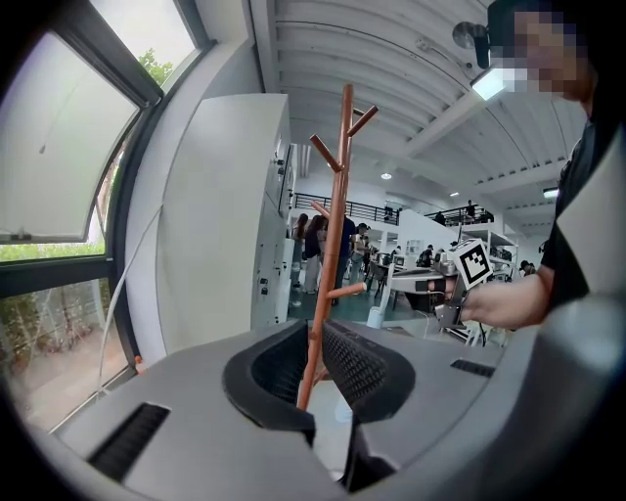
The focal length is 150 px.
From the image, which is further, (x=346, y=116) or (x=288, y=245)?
(x=288, y=245)

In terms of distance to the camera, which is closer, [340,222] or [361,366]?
[361,366]

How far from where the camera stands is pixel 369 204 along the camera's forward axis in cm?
498.4

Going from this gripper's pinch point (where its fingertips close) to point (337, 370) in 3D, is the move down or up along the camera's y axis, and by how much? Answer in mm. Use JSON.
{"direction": "down", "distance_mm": 25}

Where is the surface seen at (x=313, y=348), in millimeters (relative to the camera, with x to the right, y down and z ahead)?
(-1, 254, 336)

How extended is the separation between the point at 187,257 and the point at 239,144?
17.98 inches

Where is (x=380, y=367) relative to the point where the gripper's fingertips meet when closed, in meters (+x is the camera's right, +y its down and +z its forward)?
(0.022, 0.000, -0.056)

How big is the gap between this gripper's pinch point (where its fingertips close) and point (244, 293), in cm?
43.4

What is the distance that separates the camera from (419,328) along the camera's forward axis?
2.104m

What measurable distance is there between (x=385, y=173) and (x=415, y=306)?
5.227 m

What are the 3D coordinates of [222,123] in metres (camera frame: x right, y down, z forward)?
(-0.369, -0.508, 0.433)

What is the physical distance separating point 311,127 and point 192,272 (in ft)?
7.450

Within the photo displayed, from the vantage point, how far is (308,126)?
5.726ft

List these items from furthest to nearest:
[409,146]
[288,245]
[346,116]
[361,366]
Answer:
[409,146], [288,245], [346,116], [361,366]

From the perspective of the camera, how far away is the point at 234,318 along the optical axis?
0.458 m

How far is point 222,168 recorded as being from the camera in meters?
0.442

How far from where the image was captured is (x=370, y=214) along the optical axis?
16.883 feet

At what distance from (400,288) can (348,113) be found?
459 millimetres

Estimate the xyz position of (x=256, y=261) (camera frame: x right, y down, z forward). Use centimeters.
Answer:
(-19.5, 4.3, 48.7)

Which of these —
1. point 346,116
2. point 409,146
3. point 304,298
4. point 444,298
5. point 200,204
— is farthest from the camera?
point 304,298

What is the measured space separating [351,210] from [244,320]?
16.962ft

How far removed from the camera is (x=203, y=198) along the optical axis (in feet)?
1.446

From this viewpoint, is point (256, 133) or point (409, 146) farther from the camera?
point (409, 146)

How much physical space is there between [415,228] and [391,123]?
484.6 cm

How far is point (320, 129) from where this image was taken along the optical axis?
176.3 centimetres

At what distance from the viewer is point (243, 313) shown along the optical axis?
1.508 ft

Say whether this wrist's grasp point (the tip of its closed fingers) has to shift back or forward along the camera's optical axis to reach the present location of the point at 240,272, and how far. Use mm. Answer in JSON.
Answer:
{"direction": "forward", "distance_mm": 346}
